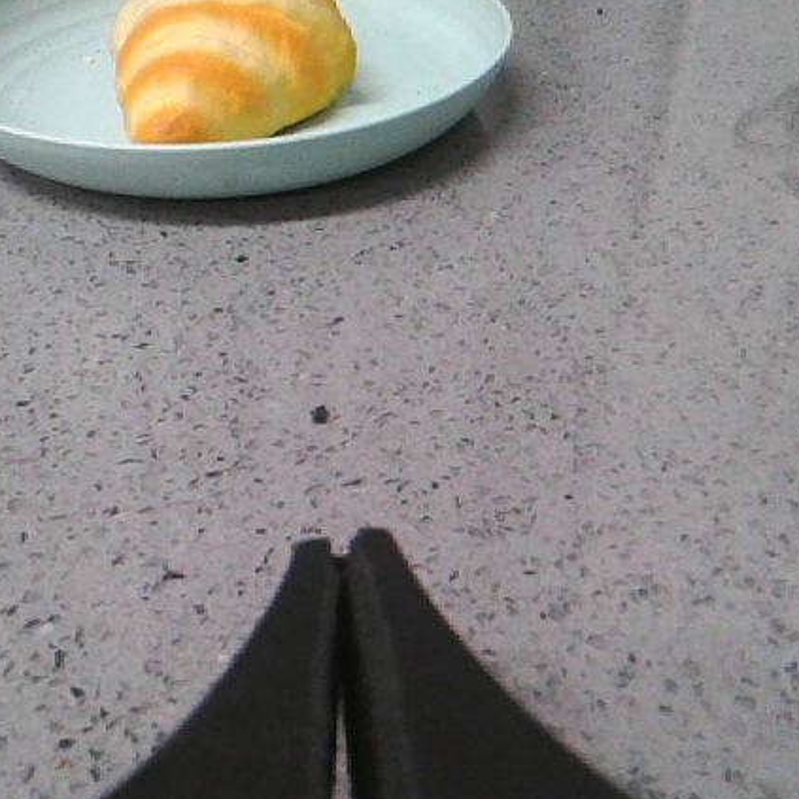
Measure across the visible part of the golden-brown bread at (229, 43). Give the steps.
Real size ≈ 7.9 cm
Edge pixels: (114, 58), (351, 29)
Size in pixels = √((351 − 114)² + (58 − 29)²) = 239 px
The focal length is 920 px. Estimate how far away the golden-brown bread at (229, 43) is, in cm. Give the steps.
Distance = focal length × real size ÷ size in pixels = 920 × 7.9 ÷ 239 = 30.4 cm
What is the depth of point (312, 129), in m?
0.315
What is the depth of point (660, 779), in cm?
13.7
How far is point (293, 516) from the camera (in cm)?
17.9
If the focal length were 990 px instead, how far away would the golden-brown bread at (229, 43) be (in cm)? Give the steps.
Distance = focal length × real size ÷ size in pixels = 990 × 7.9 ÷ 239 = 32.7 cm
